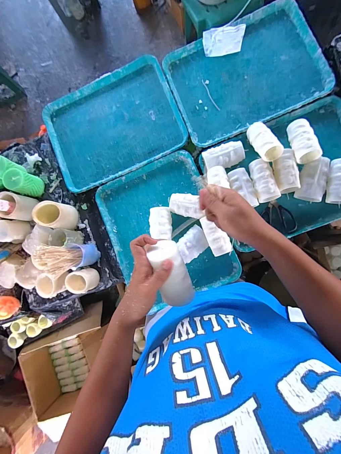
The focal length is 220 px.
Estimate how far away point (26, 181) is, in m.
0.706
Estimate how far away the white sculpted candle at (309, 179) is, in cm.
62.8
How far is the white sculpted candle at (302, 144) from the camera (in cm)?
62.0
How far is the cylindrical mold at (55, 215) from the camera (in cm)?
70.7
